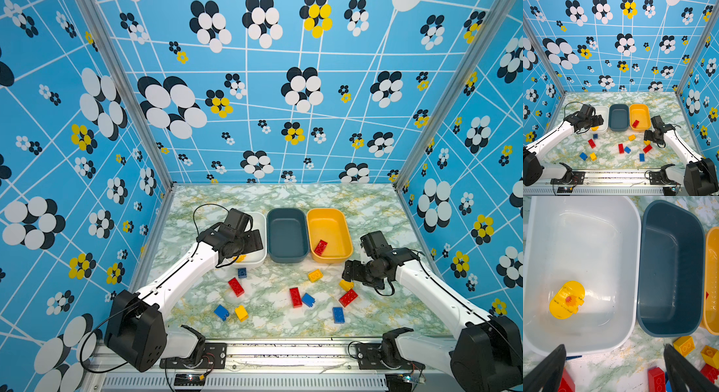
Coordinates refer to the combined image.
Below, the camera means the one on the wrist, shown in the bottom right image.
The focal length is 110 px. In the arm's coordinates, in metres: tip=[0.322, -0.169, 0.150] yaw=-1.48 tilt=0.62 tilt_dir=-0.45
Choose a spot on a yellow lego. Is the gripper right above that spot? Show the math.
Yellow lego: pixel (567, 299)
Going straight down, the gripper lands at: (589, 318)
Offset right in the image ≈ -0.041 m
Offset up in the image ≈ 0.038 m
Image right, in the arm's axes = (cos(yaw), sin(yaw)) = (cos(-1.48), sin(-1.48)) = (0.091, -0.996)
Image up, in the arm's axes = (-sin(yaw), cos(yaw)) = (0.996, 0.091)
Move = offset right × image right + offset up × image up = -0.041 × (0.091, -0.996) + 0.038 × (0.996, 0.091) = (0.034, 0.044) m
Target = tip + move = (0.322, -0.169) + (0.034, 0.044) = (0.356, -0.125) m
Length of the move = √(0.034² + 0.044²) = 0.056 m
Lined up (within 0.02 m)? 0.056 ≥ 0.02, so no
